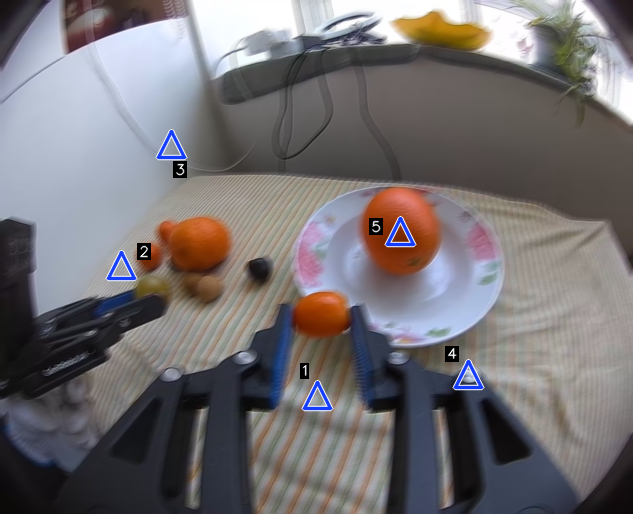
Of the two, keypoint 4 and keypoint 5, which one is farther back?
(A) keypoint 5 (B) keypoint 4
A
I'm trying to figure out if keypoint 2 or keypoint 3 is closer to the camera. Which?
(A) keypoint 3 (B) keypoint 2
B
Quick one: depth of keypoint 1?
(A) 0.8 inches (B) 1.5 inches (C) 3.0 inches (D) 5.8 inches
D
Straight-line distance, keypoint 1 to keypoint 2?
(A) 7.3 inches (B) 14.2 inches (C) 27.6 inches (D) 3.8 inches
B
